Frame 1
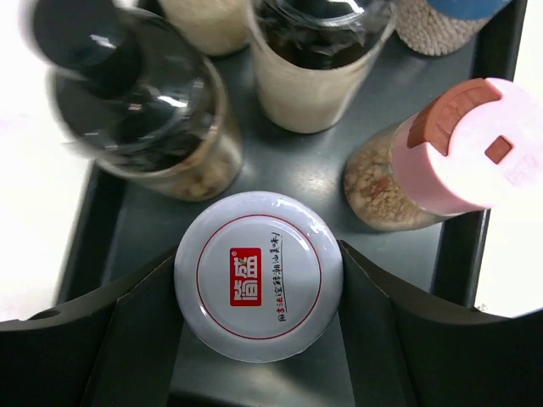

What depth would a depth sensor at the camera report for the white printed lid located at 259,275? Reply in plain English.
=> The white printed lid located at 259,275 has a depth from the camera of 11.6 centimeters.
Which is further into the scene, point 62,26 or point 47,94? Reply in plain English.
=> Seen from the camera, of point 62,26 and point 47,94 the further one is point 47,94.
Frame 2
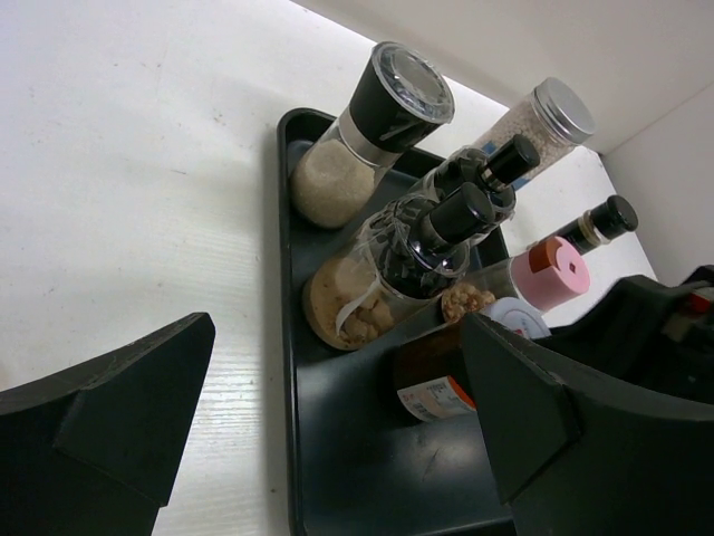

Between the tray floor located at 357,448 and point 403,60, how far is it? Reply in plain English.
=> Measured in 3D, the distance from point 403,60 to the tray floor located at 357,448 is 24.5 centimeters.
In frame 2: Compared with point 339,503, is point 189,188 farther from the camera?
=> yep
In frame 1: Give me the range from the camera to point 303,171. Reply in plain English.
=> The camera sees point 303,171 at a depth of 22.2 centimeters.
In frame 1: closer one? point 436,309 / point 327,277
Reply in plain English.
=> Of point 436,309 and point 327,277, the camera is closer to point 436,309.
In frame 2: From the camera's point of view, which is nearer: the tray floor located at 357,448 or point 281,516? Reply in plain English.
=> Of the tray floor located at 357,448 and point 281,516, the lower depth value goes to point 281,516.
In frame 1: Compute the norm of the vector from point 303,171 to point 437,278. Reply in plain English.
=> In the real scene, point 303,171 and point 437,278 are separated by 11.1 centimeters, point to point.
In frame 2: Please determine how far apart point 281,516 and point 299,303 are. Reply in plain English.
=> The distance from point 281,516 to point 299,303 is 13.3 centimeters.
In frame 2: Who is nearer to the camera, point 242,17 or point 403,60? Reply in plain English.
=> Depth-wise, of point 242,17 and point 403,60, the nearer is point 403,60.
